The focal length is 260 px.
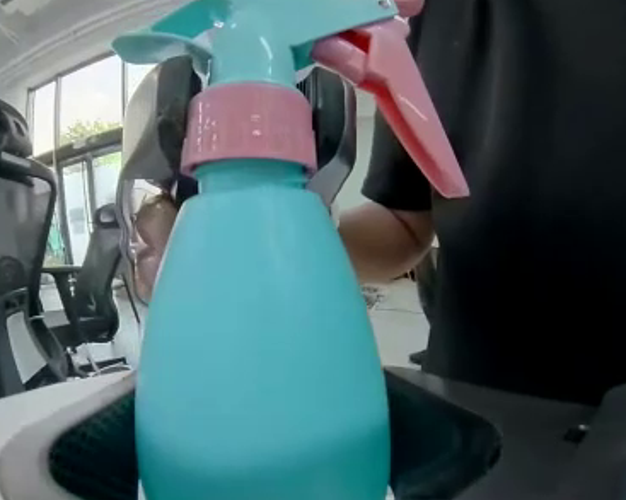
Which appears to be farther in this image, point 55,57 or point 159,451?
point 55,57

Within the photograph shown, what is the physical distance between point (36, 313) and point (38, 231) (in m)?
0.235

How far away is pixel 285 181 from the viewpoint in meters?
0.082

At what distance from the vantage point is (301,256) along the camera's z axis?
0.076 m

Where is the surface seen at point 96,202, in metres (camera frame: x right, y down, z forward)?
(-3.828, -0.880, 3.546)

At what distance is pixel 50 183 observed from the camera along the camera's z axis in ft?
1.560

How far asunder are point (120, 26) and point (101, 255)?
4.445 metres

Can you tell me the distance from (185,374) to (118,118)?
16.927 ft

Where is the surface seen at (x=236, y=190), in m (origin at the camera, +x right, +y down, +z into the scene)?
(-0.023, -0.019, 0.076)

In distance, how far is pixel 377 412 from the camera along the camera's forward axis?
0.076 m

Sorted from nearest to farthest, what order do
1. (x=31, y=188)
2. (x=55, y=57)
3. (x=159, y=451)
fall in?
(x=159, y=451), (x=31, y=188), (x=55, y=57)

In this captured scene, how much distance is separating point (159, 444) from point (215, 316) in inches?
1.83

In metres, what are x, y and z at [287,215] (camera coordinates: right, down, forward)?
(-0.008, -0.010, 0.078)

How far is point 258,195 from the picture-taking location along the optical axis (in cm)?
7.7

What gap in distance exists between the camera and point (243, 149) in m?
0.076

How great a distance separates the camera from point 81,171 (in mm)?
3392

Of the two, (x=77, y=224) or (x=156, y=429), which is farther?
(x=77, y=224)

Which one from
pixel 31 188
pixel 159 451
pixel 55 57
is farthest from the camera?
pixel 55 57

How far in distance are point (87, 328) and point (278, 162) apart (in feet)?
4.526

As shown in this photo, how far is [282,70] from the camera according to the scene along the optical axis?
8.1 cm

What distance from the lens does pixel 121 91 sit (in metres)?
3.258

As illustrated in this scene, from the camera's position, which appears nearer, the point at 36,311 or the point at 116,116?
the point at 36,311
